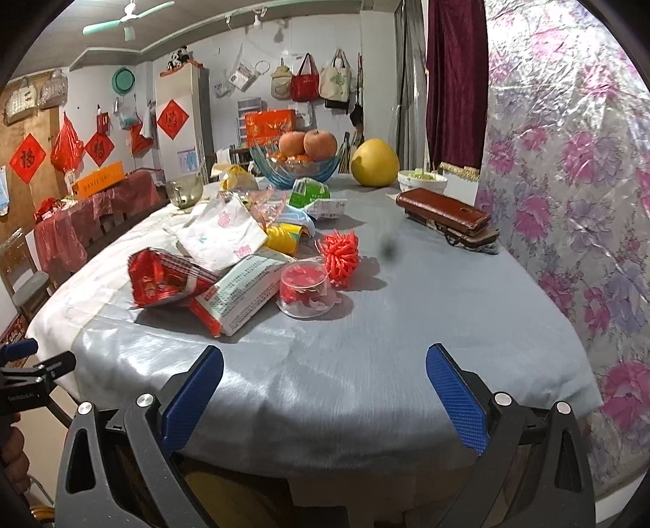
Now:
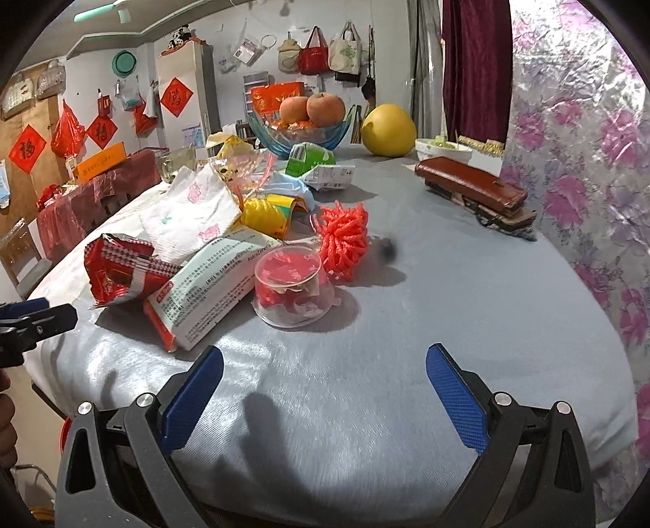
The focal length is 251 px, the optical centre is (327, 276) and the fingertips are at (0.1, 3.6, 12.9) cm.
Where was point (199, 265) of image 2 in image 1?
[238, 274]
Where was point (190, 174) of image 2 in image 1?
[218, 204]
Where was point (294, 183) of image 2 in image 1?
[299, 214]
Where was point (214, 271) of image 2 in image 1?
[250, 278]
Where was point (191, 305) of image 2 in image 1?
[234, 302]
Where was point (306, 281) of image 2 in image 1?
[318, 284]
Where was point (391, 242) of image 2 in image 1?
[376, 260]
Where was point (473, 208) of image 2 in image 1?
[443, 230]
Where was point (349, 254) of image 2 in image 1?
[345, 267]
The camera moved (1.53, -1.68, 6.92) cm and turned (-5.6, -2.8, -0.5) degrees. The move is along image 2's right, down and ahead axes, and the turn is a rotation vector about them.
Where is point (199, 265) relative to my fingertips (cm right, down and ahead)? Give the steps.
In image 1: (238, 274)
Lens distortion: too large to triangulate
Depth by eye ≈ 15.1 cm
Right of the camera ≈ -8.5 cm
Down from the camera ≈ -0.7 cm
From the fingertips = (right, down, depth) − fingertips = (-8.5, -0.7, 15.1) − (0.1, 3.6, 12.9) = (-8.6, -4.3, 2.2) cm
Between the fingers? no
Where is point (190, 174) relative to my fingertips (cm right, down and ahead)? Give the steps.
In image 1: (218, 204)
Lens distortion: too large to triangulate
Depth by eye ≈ 20.2 cm
Right of the camera ≈ -13.3 cm
Down from the camera ≈ -9.9 cm
From the fingertips = (right, down, depth) − fingertips = (-13.3, -9.9, 20.2) − (0.1, 3.6, 12.9) = (-13.4, -13.5, 7.3) cm
Between the fingers? no
